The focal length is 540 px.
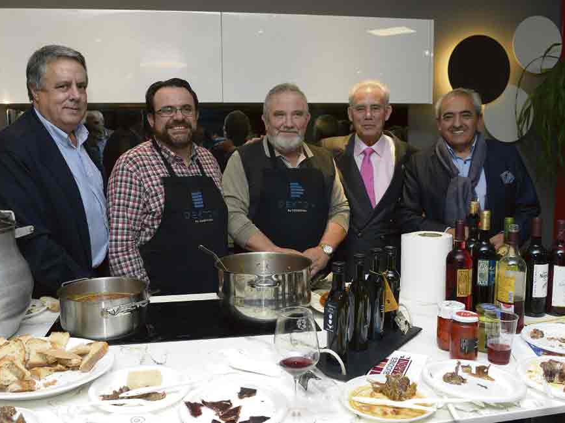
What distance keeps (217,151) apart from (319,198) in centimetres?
131

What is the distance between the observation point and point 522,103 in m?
4.25

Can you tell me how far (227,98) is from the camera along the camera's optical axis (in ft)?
10.9

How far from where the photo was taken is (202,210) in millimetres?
2409

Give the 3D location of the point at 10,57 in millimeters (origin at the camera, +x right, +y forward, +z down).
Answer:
(-1517, 2996, -858)

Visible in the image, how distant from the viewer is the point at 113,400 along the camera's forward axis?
1180 millimetres

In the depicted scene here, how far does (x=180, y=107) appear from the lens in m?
2.51

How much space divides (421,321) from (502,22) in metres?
3.37

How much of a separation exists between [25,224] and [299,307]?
1233mm

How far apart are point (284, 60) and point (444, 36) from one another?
1.49 meters

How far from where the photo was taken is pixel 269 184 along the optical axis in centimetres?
266

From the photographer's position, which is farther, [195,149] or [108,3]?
[108,3]

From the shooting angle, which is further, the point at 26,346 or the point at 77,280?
the point at 77,280

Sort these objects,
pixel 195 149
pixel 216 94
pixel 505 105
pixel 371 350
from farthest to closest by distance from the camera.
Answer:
pixel 505 105 > pixel 216 94 > pixel 195 149 > pixel 371 350

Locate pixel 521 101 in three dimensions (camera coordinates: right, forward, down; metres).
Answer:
(1.84, 4.24, -0.85)

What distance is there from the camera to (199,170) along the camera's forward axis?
8.46ft

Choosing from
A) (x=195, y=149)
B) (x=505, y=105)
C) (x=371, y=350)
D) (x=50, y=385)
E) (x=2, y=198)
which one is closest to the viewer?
(x=50, y=385)

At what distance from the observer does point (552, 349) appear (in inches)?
58.1

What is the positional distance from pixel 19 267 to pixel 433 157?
214 centimetres

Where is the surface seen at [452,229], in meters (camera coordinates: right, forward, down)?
(0.74, 2.39, 0.08)

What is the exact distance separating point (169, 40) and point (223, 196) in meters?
1.17

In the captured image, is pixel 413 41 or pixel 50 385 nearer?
pixel 50 385

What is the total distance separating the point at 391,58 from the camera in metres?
3.57
